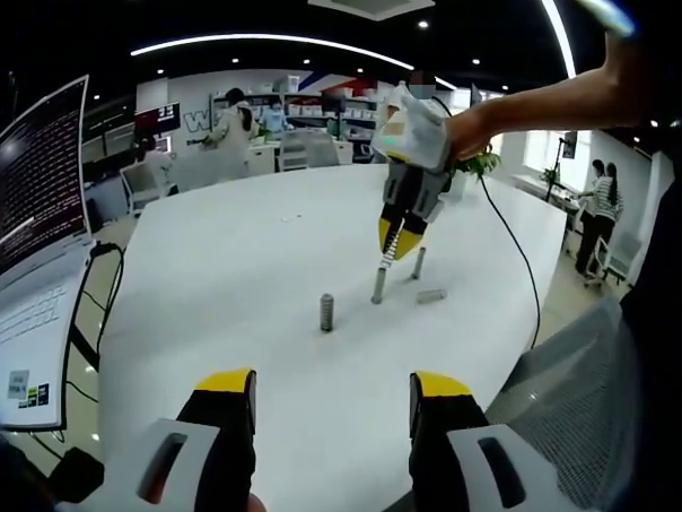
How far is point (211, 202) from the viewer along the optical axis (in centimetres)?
74.5

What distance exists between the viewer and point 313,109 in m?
4.895

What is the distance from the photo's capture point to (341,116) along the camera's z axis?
3.938 metres

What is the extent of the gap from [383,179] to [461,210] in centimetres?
43.7

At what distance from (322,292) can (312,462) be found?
25.2 cm

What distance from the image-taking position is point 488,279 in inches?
16.41

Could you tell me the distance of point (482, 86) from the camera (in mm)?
3923

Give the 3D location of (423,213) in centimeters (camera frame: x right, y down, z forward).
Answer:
(10.0, -5.2, 27.3)

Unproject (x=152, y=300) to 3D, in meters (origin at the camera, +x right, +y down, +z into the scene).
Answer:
(-0.329, 0.074, 0.317)

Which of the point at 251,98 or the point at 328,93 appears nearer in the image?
the point at 328,93

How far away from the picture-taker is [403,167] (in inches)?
11.18

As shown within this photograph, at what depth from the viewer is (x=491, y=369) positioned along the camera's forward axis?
243 mm

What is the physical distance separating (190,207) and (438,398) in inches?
35.13

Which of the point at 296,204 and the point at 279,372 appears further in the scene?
the point at 296,204

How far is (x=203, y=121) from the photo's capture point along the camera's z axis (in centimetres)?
423.2

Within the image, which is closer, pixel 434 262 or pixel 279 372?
pixel 279 372

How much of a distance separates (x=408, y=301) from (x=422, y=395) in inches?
11.32

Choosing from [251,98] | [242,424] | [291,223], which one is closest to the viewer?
[242,424]

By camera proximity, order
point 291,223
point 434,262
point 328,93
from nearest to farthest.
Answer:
1. point 434,262
2. point 291,223
3. point 328,93

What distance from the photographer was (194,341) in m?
0.262

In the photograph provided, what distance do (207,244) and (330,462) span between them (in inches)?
19.47

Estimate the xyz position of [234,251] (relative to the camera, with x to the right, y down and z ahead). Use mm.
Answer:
(-223, -11, 466)

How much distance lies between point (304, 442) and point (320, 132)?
10.254 feet
